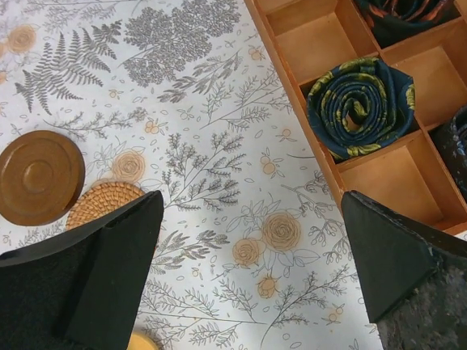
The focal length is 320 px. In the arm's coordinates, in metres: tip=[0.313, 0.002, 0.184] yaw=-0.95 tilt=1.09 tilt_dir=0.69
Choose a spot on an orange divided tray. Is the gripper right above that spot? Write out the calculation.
Orange divided tray: at (312, 28)
Spot straight below the gripper: (277, 215)
Error right in the image: about 0.043 m
Error up in the image: about 0.206 m
Image right, in the arm's axes = (cos(yaw), sin(yaw)) = (cos(-0.95), sin(-0.95)) = (0.582, -0.813)
Image up, in the arm's axes = (-sin(yaw), cos(yaw)) = (0.813, 0.582)
Move = error right * image right + error up * image up = 0.043 * (0.582, -0.813) + 0.206 * (0.813, 0.582) = (0.193, 0.085) m
Goal = tip + move = (0.313, 0.002) + (0.193, 0.085) = (0.506, 0.087) m
Length of the move = sqrt(0.193^2 + 0.085^2) = 0.211 m
Lined up (within 0.02 m)? 0.211 >= 0.02, so no
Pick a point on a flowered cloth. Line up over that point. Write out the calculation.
Flowered cloth: at (361, 103)
Spot straight below the gripper: (277, 215)
Error right in the image: about 0.083 m
Error up in the image: about 0.103 m
Image right, in the arm's axes = (cos(yaw), sin(yaw)) = (cos(-0.95), sin(-0.95)) = (0.582, -0.813)
Image up, in the arm's axes = (-sin(yaw), cos(yaw)) = (0.813, 0.582)
Move = error right * image right + error up * image up = 0.083 * (0.582, -0.813) + 0.103 * (0.813, 0.582) = (0.132, -0.008) m
Goal = tip + move = (0.313, 0.002) + (0.132, -0.008) = (0.445, -0.006) m
Length of the move = sqrt(0.132^2 + (-0.008)^2) = 0.132 m
Lined up already (within 0.02 m)? 0.132 >= 0.02, so no
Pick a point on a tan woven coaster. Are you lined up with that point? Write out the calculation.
Tan woven coaster: at (102, 200)
Spot straight below the gripper: (277, 215)
Error right in the image: about -0.191 m
Error up in the image: about 0.017 m
Image right, in the arm's axes = (cos(yaw), sin(yaw)) = (cos(-0.95), sin(-0.95)) = (0.582, -0.813)
Image up, in the arm's axes = (-sin(yaw), cos(yaw)) = (0.813, 0.582)
Move = error right * image right + error up * image up = -0.191 * (0.582, -0.813) + 0.017 * (0.813, 0.582) = (-0.097, 0.165) m
Goal = tip + move = (0.313, 0.002) + (-0.097, 0.165) = (0.216, 0.167) m
Length of the move = sqrt((-0.097)^2 + 0.165^2) = 0.191 m
Lined up (within 0.02 m)? 0.191 >= 0.02, so no
